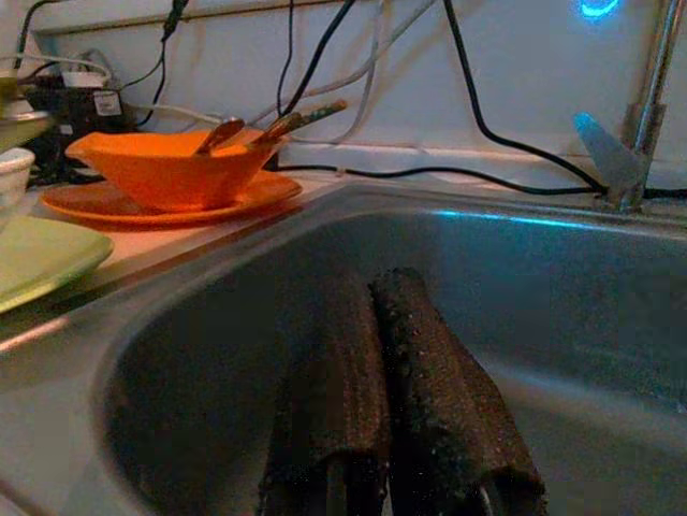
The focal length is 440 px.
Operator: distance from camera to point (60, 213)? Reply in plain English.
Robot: Close to 34.1 cm.
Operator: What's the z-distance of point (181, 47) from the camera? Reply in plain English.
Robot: Its depth is about 59.2 cm.
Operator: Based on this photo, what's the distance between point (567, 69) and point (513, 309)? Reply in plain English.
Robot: Roughly 22.3 cm.
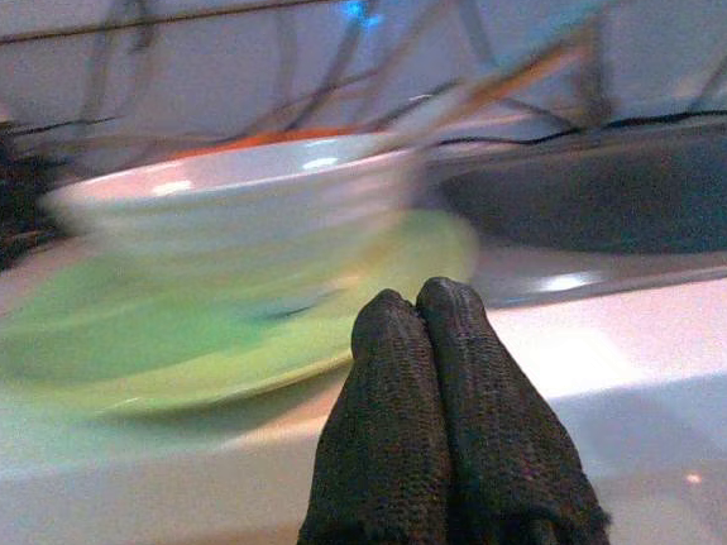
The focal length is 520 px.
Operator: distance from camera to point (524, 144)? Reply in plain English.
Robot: Close to 63.8 cm.
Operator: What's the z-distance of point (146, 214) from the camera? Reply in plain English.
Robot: Its depth is about 17.3 cm.
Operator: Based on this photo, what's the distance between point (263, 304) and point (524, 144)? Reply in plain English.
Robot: Roughly 52.0 cm.
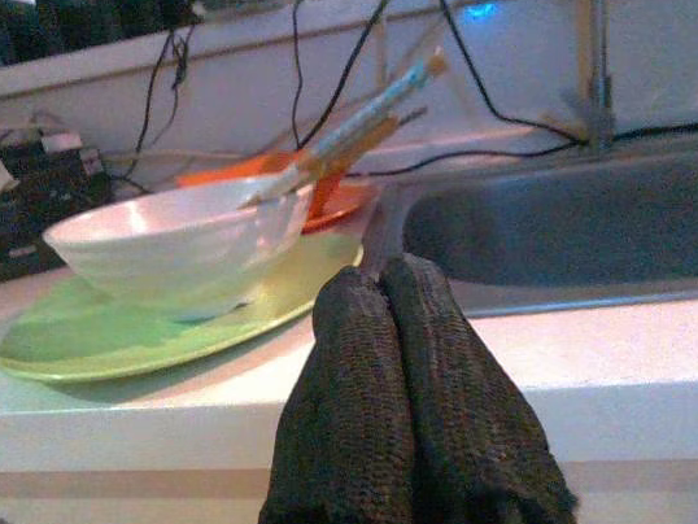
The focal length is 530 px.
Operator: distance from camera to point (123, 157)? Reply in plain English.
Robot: Close to 75.6 cm.
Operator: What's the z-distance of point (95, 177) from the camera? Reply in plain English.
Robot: Its depth is about 72.1 cm.
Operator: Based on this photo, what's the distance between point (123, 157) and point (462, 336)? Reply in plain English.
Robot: Roughly 78.3 cm.
